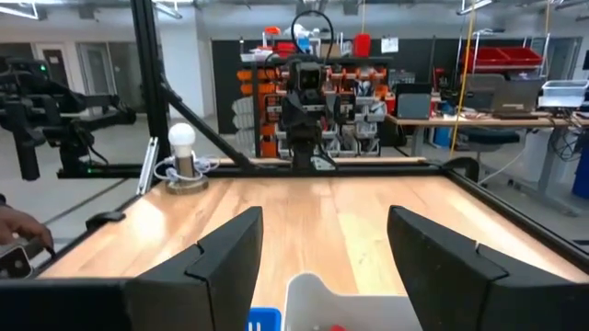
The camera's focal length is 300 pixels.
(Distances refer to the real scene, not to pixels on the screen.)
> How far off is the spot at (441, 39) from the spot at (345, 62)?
322.6 cm.
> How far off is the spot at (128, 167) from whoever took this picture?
79.3 cm.
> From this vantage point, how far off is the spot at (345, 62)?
227.2 cm.
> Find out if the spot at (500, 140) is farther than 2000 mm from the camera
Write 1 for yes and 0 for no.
1
